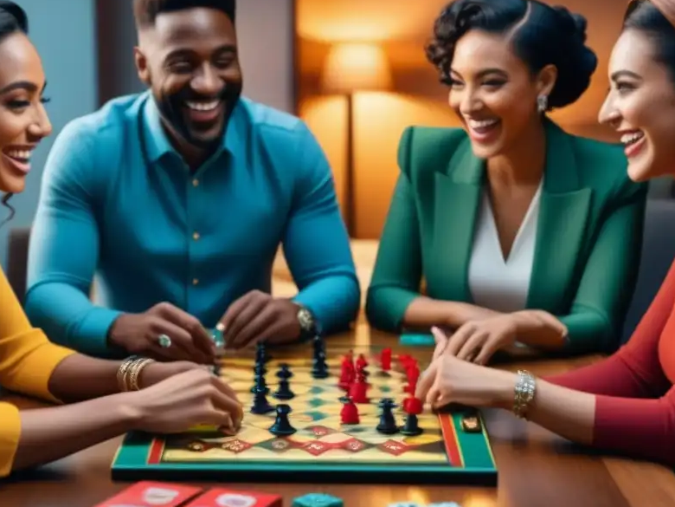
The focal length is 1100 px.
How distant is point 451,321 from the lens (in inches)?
87.1

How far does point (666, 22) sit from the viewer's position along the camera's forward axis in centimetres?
170

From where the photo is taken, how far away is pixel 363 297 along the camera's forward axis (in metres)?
3.24

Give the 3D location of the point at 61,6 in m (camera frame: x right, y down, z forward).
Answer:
(-1.10, -0.98, 4.34)

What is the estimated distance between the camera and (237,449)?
1.42 metres

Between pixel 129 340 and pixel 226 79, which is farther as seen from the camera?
pixel 226 79

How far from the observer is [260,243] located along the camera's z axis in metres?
2.42

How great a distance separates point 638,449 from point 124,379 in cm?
77

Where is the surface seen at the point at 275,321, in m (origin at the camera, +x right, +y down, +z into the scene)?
(-0.12, 0.13, 2.08)

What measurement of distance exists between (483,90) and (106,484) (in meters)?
1.26

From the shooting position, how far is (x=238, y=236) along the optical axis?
2.39 metres

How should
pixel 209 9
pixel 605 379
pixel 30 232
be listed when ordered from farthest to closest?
pixel 30 232 > pixel 209 9 > pixel 605 379

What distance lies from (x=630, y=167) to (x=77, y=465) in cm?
100

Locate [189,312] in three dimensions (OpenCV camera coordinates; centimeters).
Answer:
(-33, 13, 241)

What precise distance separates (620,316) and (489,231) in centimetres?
33

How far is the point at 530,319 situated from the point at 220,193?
2.44 ft

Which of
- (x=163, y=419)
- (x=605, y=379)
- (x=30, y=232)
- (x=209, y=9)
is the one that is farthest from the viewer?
(x=30, y=232)

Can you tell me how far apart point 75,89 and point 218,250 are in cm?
223

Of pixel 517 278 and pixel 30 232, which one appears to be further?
pixel 30 232

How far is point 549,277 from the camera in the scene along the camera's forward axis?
7.49 feet

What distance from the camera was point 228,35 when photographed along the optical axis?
7.56ft

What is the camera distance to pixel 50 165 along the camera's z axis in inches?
91.0

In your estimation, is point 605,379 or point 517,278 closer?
point 605,379
